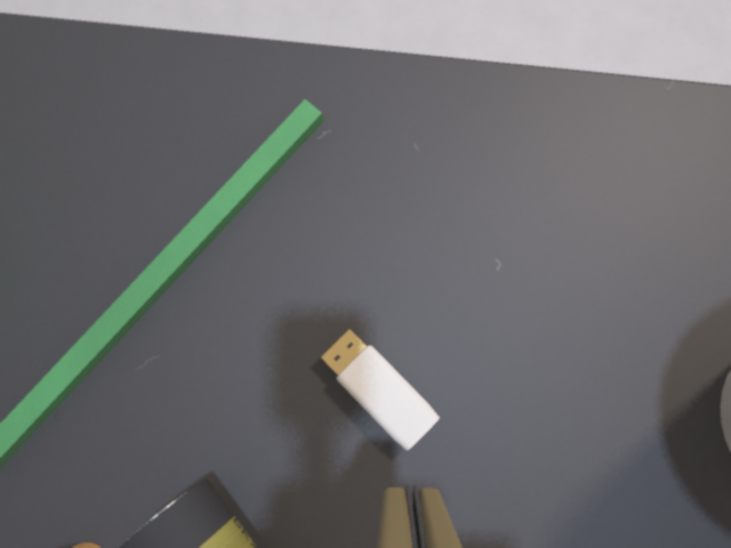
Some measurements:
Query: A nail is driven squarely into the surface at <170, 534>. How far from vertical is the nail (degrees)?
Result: 19 deg
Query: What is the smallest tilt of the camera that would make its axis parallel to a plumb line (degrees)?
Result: 9 deg
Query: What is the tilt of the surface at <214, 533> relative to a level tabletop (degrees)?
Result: 55 deg
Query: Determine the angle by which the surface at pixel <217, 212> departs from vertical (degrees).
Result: 89 deg
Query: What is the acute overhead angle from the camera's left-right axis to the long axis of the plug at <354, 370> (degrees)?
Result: 45 deg
